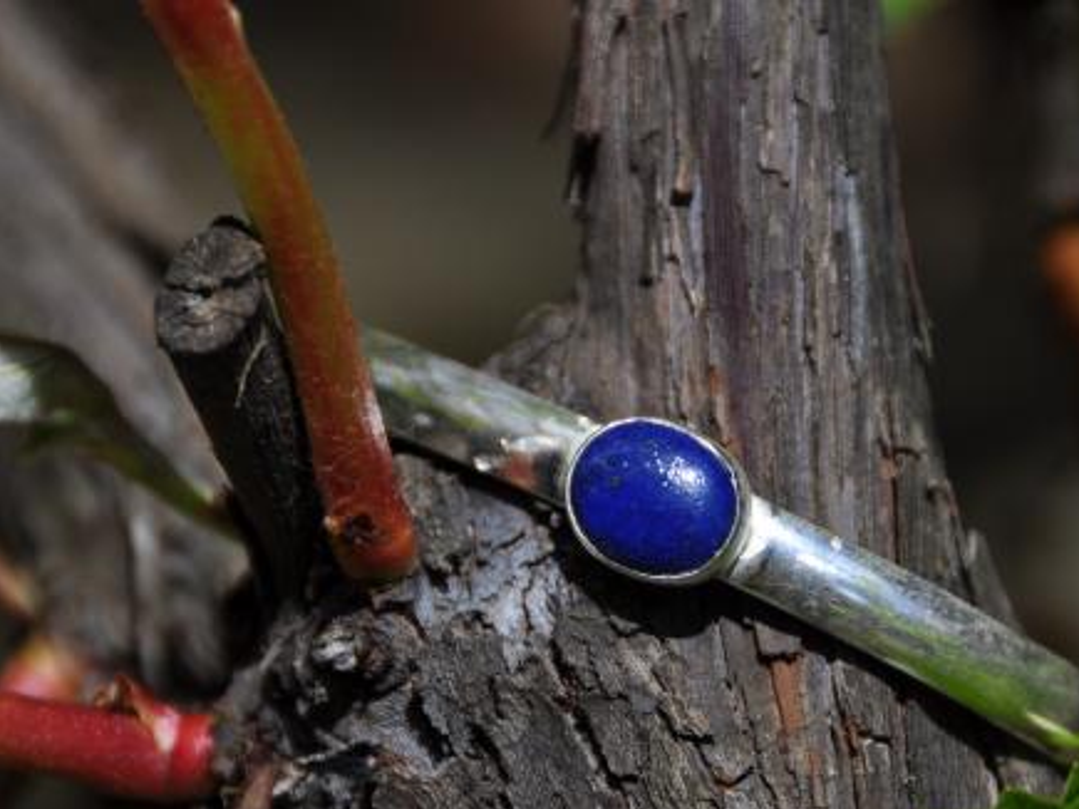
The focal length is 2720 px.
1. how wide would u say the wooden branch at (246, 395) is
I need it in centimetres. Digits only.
0.7
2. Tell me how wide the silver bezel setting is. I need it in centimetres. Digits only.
1.2
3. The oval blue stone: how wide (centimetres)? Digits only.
1.1
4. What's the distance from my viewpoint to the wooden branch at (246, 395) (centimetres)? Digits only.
20.4
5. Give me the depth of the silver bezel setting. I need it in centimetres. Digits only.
20.7
